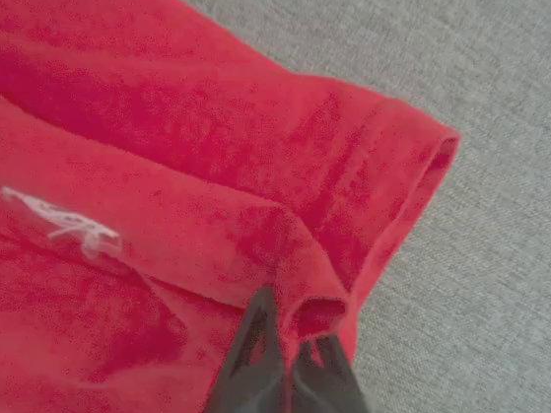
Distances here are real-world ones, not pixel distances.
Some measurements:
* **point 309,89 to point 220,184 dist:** 3 centimeters
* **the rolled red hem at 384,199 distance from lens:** 13 centimeters
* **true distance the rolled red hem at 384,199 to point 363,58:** 4 centimeters
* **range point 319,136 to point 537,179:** 7 centimeters
